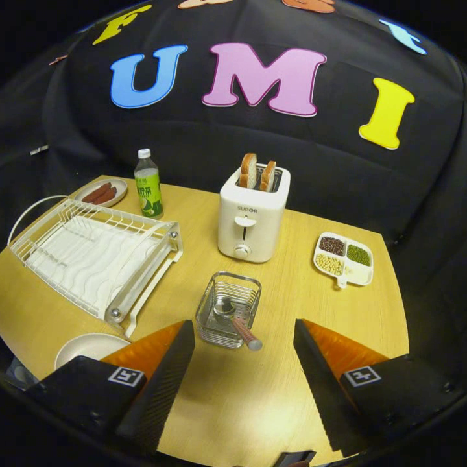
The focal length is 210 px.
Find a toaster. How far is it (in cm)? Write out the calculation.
Pixel: (251, 213)
Opposite edges: (220, 204), (281, 217)
Span in pixels = √((281 − 220)² + (217 − 204)²) = 62 px
Physical span ≈ 11.4 cm
Depth = focal length × physical span ÷ span in pixels = 210 × 11.4 ÷ 62 = 38.6 cm
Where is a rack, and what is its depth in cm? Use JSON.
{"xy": [95, 248], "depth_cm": 41.5}
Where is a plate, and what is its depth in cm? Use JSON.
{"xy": [92, 346], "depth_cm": 23.6}
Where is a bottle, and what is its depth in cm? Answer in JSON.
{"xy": [147, 176], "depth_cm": 43.5}
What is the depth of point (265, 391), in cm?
23.2
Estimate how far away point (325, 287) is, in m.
0.405
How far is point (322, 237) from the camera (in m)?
0.512
